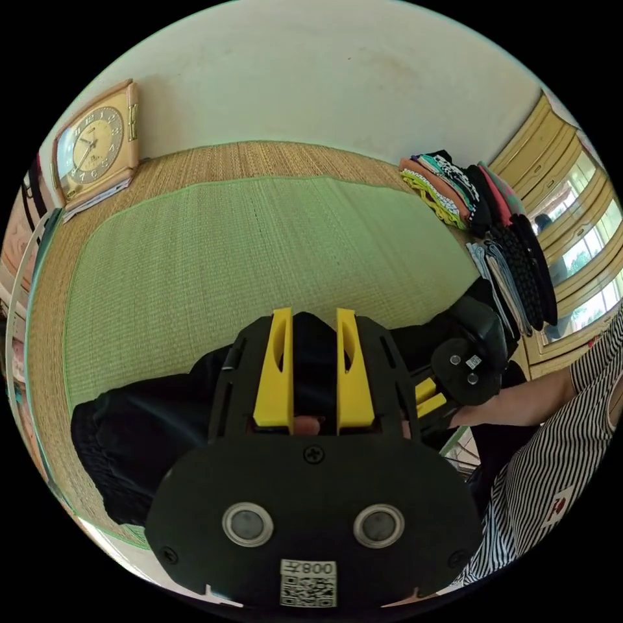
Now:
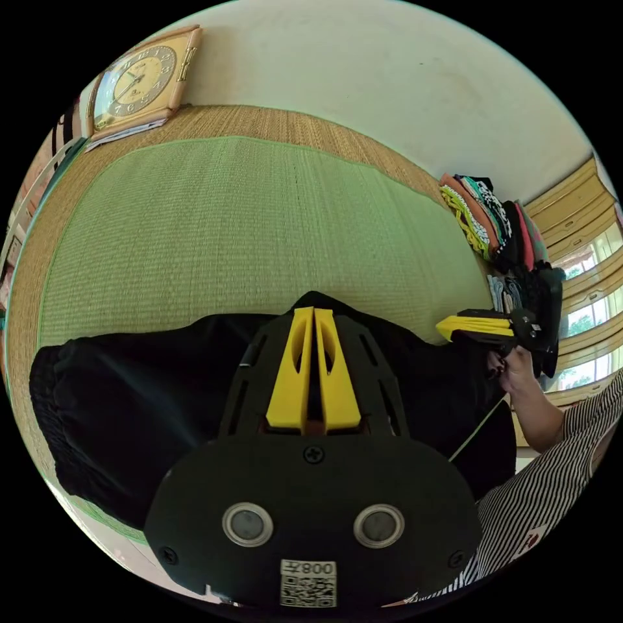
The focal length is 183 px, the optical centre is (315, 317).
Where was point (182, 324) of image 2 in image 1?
[189, 361]
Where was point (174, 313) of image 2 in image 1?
[180, 353]
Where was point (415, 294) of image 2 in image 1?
[386, 286]
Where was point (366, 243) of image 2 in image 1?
[329, 253]
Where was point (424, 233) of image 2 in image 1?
[387, 225]
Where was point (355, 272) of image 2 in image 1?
[322, 283]
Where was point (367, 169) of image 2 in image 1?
[321, 180]
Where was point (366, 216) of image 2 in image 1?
[325, 227]
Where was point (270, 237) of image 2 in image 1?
[242, 273]
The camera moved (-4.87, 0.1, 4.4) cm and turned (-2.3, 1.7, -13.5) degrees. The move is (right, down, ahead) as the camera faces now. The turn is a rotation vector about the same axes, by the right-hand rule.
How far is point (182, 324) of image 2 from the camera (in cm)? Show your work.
Match in image 1: (189, 361)
Lens distortion: too large to triangulate
Estimated depth ≈ 19.3 cm
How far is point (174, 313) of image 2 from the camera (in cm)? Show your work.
Match in image 1: (180, 353)
Lens distortion: too large to triangulate
Estimated depth ≈ 19.1 cm
